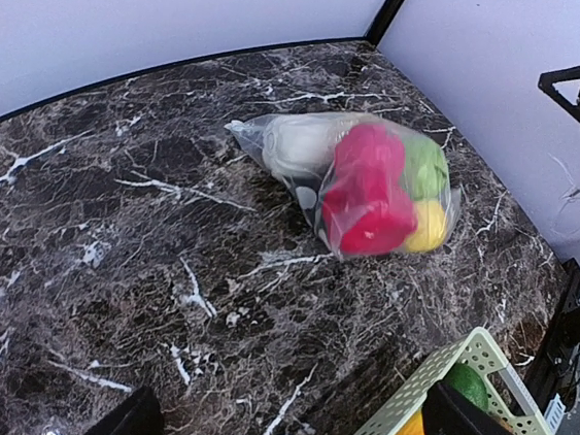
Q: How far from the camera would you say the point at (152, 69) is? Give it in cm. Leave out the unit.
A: 48.4
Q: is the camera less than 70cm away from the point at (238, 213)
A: yes
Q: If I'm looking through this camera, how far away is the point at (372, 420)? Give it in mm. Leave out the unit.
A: 314
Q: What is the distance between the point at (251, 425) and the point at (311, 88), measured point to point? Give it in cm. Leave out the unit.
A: 51.0
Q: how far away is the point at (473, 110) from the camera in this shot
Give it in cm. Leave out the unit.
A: 70.5
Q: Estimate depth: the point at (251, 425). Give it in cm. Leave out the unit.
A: 29.2
